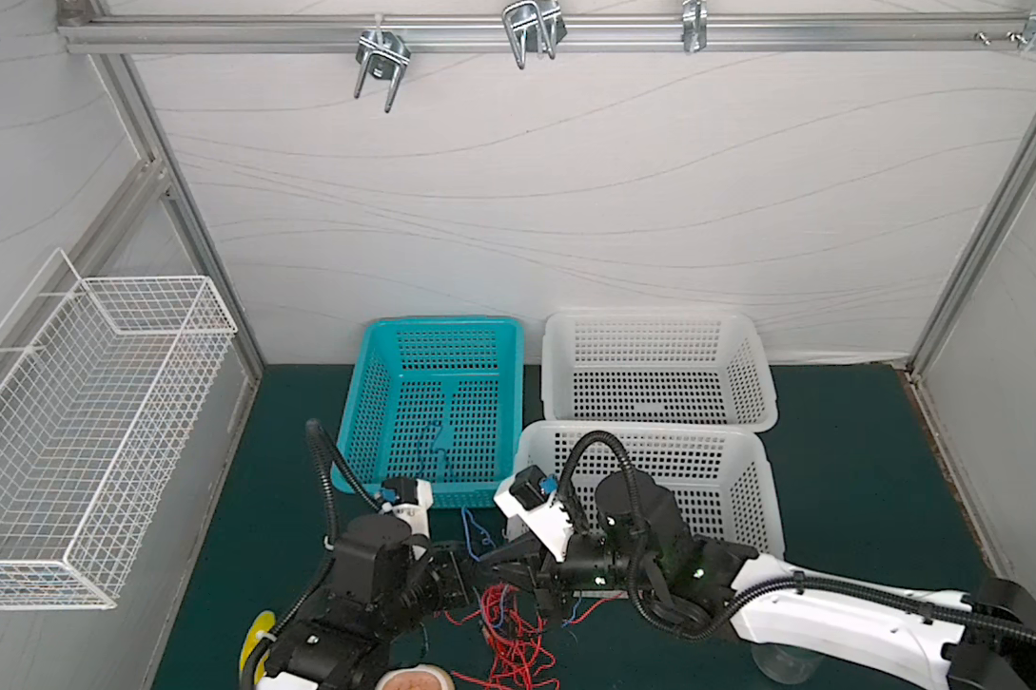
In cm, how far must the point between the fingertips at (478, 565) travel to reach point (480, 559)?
1.3
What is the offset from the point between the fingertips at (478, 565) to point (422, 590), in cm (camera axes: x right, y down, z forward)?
-4.9, 1.6, -4.9
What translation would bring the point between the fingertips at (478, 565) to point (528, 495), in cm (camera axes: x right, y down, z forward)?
5.8, -8.2, -8.5
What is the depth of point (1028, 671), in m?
0.492
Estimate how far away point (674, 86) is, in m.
0.877
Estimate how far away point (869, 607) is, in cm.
52.4
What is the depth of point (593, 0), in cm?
81.2
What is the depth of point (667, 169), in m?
0.970
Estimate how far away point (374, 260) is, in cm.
110.5
